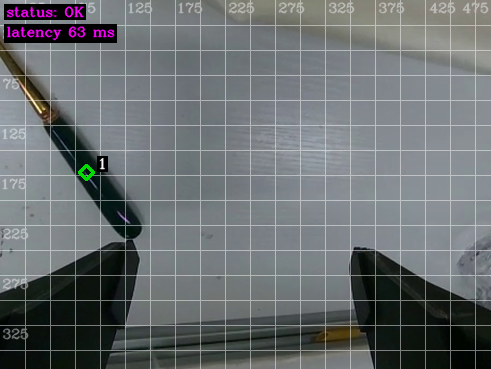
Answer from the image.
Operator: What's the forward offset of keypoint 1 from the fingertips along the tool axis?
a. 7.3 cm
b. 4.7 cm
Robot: a
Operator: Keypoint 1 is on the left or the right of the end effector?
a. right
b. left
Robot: b
